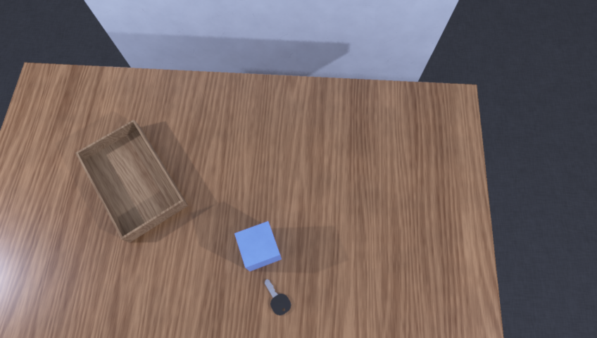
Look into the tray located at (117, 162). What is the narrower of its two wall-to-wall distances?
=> 0.088 meters.
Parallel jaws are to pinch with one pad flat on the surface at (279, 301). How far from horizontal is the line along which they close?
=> 90 deg.
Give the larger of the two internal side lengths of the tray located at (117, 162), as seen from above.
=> 0.147 meters.
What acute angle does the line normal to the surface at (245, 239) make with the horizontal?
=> 90 deg.
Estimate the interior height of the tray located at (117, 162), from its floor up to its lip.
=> 0.023 meters.
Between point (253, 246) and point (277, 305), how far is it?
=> 0.088 meters.
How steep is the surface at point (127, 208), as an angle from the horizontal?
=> 0 deg.
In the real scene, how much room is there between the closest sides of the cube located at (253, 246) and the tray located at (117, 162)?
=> 0.091 meters.
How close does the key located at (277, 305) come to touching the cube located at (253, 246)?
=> 0.018 meters.
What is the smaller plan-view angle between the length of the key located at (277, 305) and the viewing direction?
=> 31 deg.
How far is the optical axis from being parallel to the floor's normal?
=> 20 deg.
